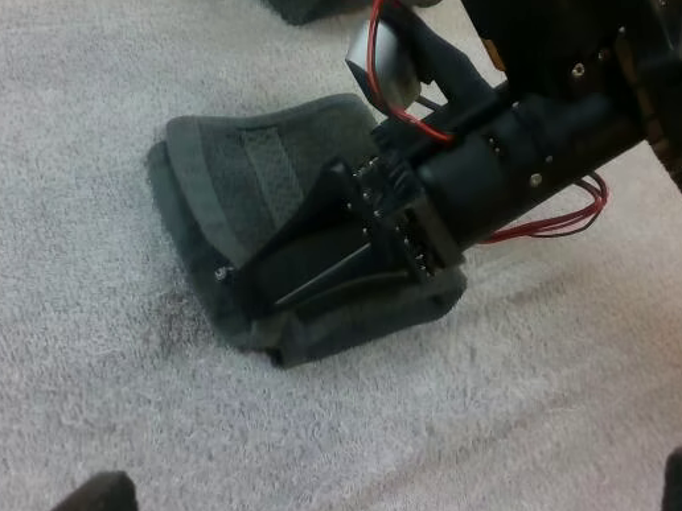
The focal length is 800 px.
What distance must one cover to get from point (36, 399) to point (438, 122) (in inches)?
8.29

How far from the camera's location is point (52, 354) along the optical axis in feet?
1.208

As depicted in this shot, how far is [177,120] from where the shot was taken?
0.449m

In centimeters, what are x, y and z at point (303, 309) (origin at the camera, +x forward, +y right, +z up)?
(38.0, -1.8, -2.6)

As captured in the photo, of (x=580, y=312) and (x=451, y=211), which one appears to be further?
(x=580, y=312)

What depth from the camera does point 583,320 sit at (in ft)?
1.717

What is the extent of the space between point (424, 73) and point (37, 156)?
201 mm

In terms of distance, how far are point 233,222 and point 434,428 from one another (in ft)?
0.519

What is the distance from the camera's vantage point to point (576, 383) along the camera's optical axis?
0.492 m

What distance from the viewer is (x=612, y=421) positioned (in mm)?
495

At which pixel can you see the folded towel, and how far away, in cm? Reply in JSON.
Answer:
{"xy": [237, 173], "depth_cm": 44.3}

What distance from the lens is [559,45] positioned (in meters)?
0.297

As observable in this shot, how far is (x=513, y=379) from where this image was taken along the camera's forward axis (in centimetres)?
48.3

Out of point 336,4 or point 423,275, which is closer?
point 423,275

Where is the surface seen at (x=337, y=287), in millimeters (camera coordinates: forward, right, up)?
(351, -1, -14)

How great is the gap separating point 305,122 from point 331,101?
0.027m

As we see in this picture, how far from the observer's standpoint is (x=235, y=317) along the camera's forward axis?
0.403 meters
